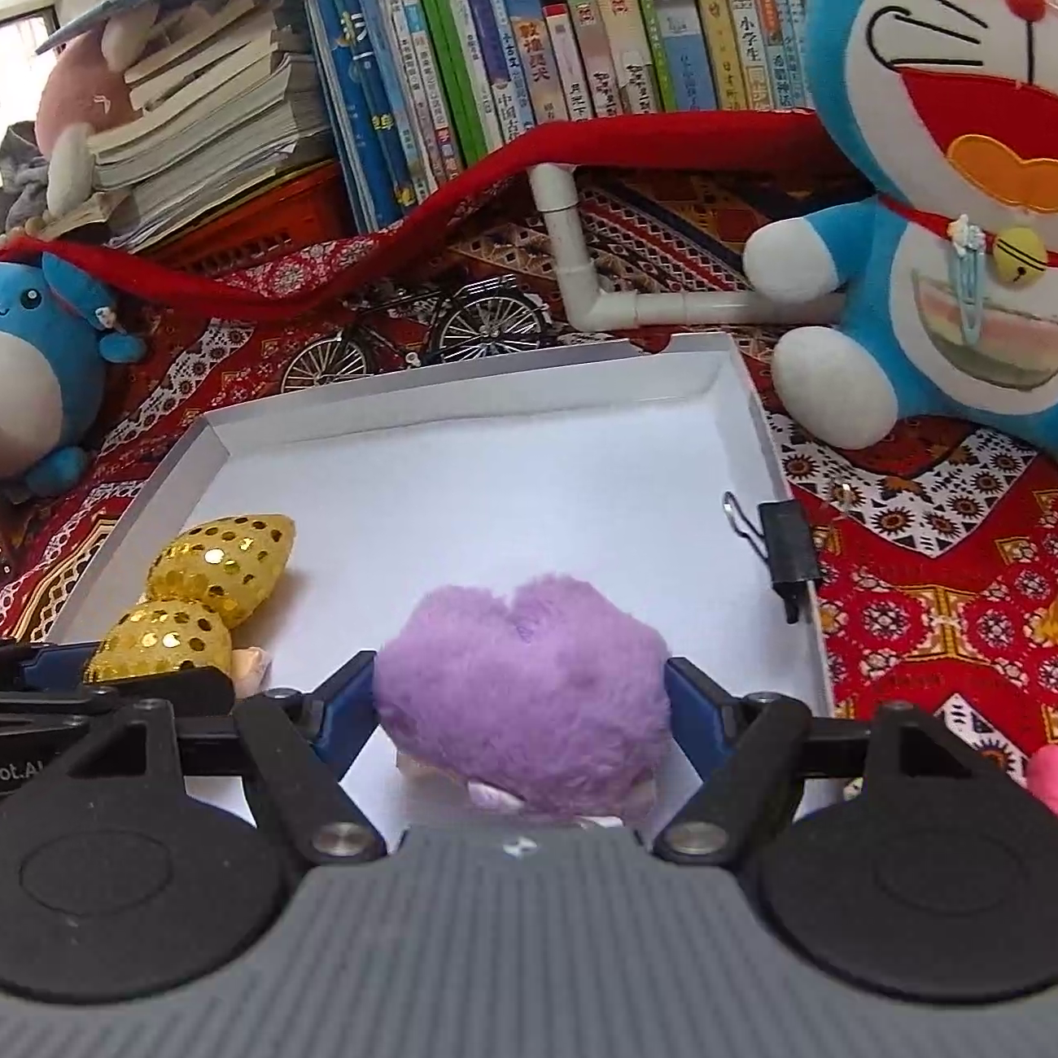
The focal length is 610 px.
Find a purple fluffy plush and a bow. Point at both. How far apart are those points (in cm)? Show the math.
Purple fluffy plush: pixel (529, 692), depth ≈ 11.8 cm
Bow: pixel (204, 592), depth ≈ 20.8 cm
Difference across the image ≈ 12.3 cm
Depth difference = 20.8 − 11.8 = 9.0 cm
Straight-line distance = √(difference across the image² + depth difference²) = √(12.3² + 9.0²) = 15.2 cm
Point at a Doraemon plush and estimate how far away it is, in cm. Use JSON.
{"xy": [992, 245], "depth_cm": 15.4}
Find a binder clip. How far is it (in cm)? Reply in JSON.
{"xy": [790, 546], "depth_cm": 16.1}
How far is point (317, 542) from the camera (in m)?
0.265
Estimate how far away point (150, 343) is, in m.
0.423
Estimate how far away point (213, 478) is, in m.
0.326
